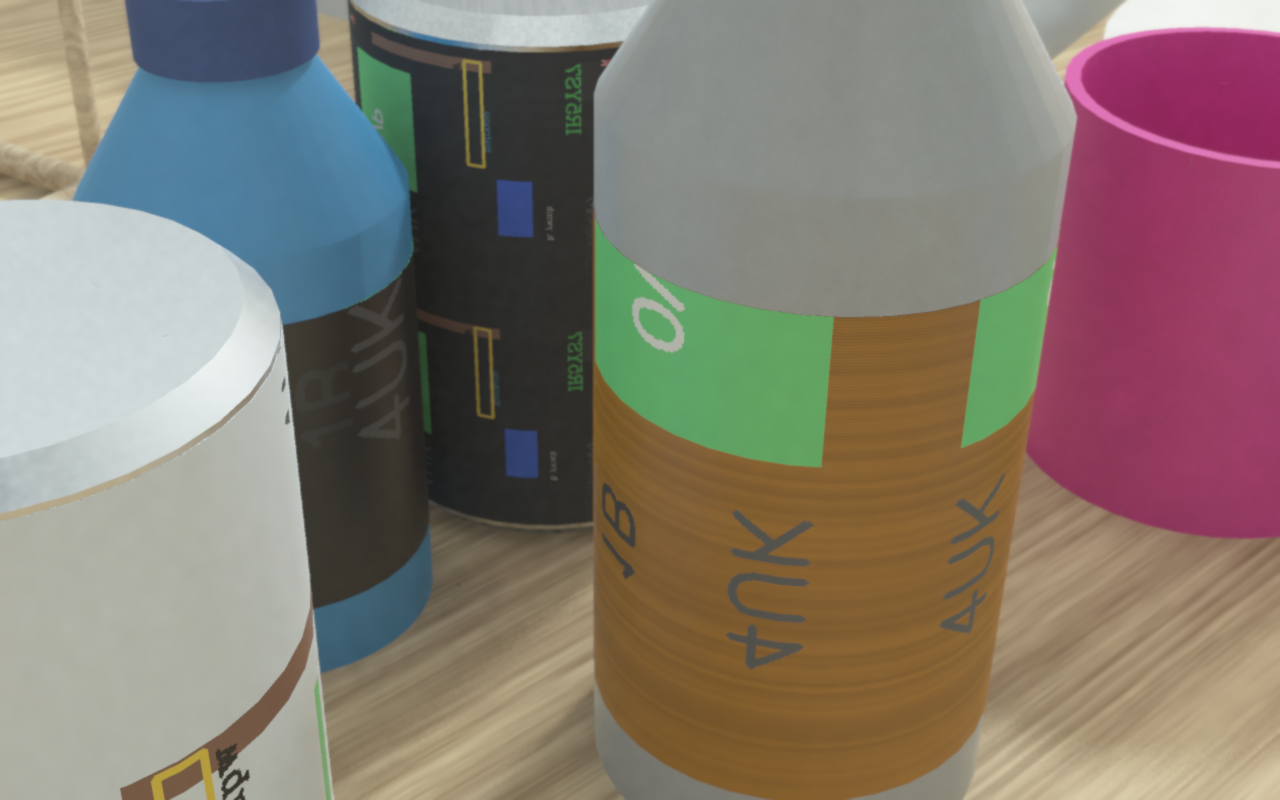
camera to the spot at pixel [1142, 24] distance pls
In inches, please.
That's 22.8 inches.
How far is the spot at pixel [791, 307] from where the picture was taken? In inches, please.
Estimated at 8.8 inches.
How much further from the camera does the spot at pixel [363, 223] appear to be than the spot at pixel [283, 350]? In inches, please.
It's 2.7 inches deeper.
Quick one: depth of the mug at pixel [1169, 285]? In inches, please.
Somewhere near 13.1 inches.
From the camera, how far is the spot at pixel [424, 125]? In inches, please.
Roughly 12.2 inches.
